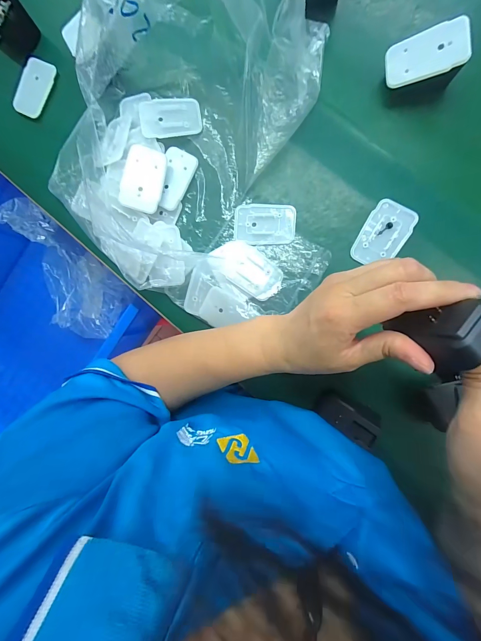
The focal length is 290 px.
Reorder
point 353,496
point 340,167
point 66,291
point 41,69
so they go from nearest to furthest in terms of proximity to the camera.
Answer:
point 353,496, point 340,167, point 41,69, point 66,291

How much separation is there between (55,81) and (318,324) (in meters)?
0.460

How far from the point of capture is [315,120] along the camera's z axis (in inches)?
12.80

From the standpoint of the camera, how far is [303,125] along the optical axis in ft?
1.072

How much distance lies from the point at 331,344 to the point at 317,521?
0.112m

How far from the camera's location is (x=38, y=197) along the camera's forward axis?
0.391 m

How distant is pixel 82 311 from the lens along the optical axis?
0.617 m

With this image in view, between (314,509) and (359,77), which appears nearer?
(314,509)

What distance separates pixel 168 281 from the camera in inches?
13.68

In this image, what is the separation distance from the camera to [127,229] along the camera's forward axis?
343 mm

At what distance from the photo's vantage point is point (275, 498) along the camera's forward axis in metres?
0.184

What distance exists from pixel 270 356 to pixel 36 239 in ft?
1.449

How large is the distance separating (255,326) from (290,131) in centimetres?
23.6

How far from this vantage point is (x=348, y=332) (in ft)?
0.607

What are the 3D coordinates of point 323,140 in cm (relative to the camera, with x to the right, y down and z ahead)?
(9.2, -19.9, 32.4)

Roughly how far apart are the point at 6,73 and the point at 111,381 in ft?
1.491

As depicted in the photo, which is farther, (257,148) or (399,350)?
(257,148)

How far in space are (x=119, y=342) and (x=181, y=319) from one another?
21.4cm

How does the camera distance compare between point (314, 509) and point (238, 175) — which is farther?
point (238, 175)

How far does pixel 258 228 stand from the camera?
1.105 feet

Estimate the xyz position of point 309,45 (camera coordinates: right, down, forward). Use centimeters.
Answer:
(7.3, -29.4, 31.3)

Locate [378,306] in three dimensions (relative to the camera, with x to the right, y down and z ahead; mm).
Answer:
(81, -8, 173)

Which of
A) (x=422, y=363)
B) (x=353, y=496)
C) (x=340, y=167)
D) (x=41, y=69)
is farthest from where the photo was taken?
(x=41, y=69)
